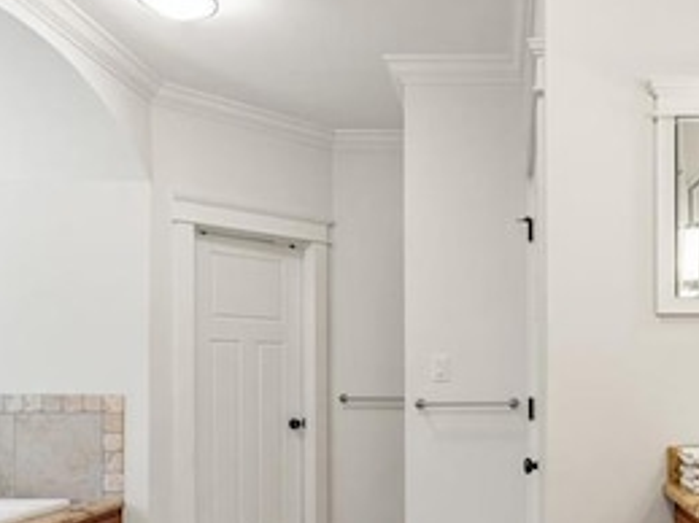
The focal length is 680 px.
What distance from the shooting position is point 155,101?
4.00 meters

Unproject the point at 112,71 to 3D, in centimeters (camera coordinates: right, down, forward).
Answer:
(-104, -85, 371)

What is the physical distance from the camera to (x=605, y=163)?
6.00 ft

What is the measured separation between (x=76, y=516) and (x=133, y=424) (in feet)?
1.70

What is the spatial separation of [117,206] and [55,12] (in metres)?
0.95

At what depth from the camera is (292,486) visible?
4.15 meters

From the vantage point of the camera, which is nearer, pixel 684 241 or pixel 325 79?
pixel 684 241

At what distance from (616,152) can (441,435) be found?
1.84 metres

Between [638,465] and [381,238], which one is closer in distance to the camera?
[638,465]

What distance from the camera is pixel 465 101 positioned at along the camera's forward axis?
347cm

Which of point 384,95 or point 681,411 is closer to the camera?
point 681,411

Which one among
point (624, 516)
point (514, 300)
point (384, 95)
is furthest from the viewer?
point (384, 95)

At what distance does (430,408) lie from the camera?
3.26 m

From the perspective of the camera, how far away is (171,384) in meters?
3.82

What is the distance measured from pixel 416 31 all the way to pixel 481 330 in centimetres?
139

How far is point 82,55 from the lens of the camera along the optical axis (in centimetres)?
352

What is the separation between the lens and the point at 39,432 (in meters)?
3.83

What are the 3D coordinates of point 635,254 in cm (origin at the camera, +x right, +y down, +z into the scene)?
(80, -2, 178)

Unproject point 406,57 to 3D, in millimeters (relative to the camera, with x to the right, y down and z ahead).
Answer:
(320, -953, 3463)

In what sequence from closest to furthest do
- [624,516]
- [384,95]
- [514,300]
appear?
[624,516], [514,300], [384,95]

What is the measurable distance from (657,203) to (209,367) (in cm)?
283

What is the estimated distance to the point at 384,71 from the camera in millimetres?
3629

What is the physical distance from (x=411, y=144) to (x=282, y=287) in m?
1.31
